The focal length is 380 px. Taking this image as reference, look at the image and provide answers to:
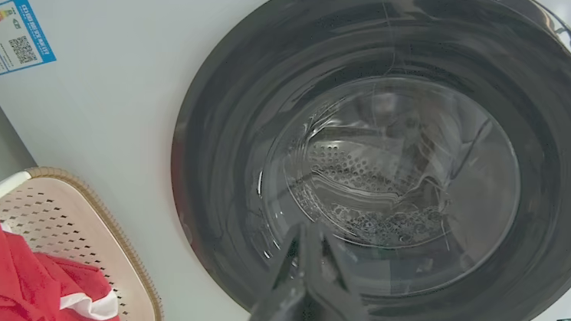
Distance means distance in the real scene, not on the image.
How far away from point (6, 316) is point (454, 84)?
0.50 metres

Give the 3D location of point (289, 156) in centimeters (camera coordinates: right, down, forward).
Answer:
(0.6, -0.4, 44.3)

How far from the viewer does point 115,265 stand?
0.47m

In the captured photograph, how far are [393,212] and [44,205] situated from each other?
1.386ft

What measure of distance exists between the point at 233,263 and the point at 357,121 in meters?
0.24

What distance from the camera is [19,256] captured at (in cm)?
41.9

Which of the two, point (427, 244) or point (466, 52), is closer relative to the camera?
point (466, 52)

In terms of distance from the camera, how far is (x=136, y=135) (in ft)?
1.48

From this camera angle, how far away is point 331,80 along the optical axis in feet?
1.25

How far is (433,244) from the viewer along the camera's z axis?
1.534ft

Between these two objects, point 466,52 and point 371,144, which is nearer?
point 466,52

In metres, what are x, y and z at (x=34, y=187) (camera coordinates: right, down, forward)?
(-0.278, 0.030, 0.421)

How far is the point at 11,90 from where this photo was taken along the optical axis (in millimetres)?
460

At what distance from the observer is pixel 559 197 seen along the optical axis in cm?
35.9

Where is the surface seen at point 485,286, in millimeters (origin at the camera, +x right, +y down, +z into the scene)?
(250, 154, 431)

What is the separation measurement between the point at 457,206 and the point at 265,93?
0.856 feet

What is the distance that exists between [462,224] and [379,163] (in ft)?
0.42

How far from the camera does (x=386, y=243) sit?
49.6 cm

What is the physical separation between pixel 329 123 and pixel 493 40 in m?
0.17

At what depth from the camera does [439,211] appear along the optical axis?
452mm
